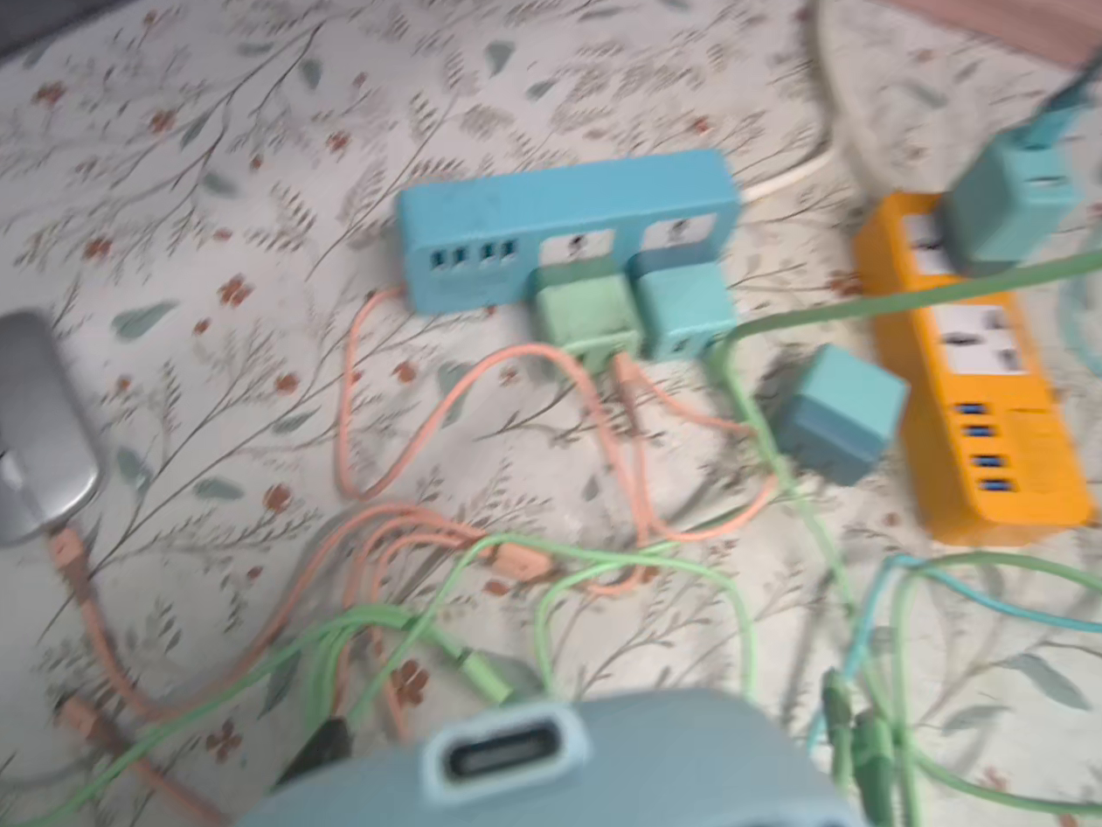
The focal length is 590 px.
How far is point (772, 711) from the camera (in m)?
0.23
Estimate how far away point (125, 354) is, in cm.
28.3
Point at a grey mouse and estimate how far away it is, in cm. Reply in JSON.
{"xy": [5, 423], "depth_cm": 24.1}
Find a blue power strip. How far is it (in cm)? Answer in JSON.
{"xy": [646, 211], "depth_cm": 26.0}
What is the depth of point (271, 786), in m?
0.21
